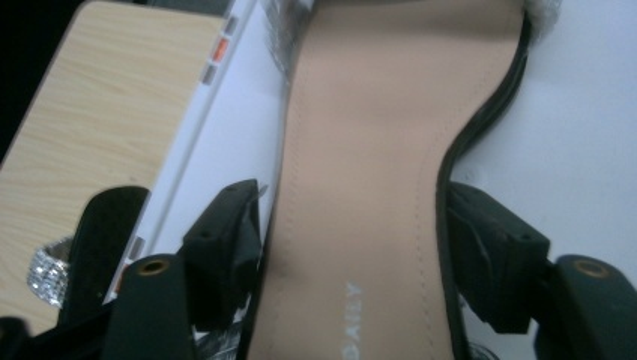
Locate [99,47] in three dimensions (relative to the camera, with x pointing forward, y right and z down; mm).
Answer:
(398, -268, -163)

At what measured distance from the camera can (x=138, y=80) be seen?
376 mm

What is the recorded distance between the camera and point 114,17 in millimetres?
401

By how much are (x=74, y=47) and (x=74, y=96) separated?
6.8 centimetres

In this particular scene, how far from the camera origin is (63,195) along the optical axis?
1.214 ft

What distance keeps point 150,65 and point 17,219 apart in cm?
23.9

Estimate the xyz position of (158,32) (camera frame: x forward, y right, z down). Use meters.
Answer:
(0.382, -0.188, -0.174)

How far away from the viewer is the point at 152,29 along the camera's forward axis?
384mm

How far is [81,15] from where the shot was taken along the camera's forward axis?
412 millimetres

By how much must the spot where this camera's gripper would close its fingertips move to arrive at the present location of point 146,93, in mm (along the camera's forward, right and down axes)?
(258, -204, -105)

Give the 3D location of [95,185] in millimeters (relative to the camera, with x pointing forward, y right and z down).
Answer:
(363, -249, 6)

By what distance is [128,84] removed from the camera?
0.378 m

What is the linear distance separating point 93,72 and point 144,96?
0.086m

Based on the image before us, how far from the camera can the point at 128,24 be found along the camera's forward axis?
394 mm

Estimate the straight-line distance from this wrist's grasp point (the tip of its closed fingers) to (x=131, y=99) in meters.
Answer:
0.358

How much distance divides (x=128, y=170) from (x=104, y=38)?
0.178 meters

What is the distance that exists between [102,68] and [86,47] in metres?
0.043

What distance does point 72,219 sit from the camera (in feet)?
1.185

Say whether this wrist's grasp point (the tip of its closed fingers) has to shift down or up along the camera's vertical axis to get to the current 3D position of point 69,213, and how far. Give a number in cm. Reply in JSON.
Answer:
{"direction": "down", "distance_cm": 3.2}

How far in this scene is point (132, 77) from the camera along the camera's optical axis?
37.9cm

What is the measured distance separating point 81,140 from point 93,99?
5.0 centimetres
